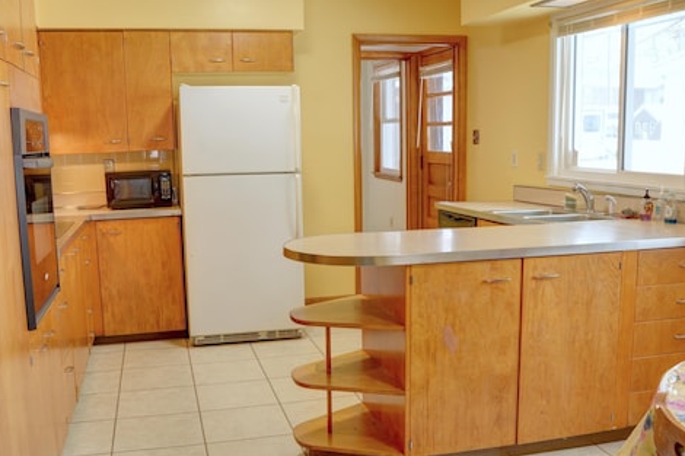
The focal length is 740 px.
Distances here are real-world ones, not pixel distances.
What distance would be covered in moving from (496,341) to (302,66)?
307 centimetres

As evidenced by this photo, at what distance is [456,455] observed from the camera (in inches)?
115

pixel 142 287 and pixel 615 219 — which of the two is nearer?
pixel 615 219

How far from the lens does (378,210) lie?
8.02 metres

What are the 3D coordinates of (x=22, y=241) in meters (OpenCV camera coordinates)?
(-1.02, 0.04, 2.37)

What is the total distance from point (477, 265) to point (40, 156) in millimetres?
1656

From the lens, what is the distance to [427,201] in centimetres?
663

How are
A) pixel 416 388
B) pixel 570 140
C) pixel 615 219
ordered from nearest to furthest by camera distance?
1. pixel 416 388
2. pixel 615 219
3. pixel 570 140

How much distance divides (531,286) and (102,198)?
10.9 feet

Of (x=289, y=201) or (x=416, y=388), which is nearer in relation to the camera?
(x=416, y=388)

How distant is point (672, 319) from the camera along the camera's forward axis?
308cm

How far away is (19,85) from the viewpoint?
262 cm

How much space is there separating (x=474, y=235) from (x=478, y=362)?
581 mm

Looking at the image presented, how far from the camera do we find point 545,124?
461 centimetres

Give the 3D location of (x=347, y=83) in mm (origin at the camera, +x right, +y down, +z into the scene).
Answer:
(37, -1041, 5420)

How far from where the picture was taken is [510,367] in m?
2.89

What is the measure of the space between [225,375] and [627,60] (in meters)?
2.78

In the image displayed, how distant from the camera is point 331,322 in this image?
9.24 feet

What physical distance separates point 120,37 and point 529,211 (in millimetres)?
2752

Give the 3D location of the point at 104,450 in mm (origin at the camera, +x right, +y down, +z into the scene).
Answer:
(-1020, 954, 3151)

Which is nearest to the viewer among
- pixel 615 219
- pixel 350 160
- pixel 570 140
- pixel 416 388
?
pixel 416 388

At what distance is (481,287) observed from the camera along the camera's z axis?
9.22 ft
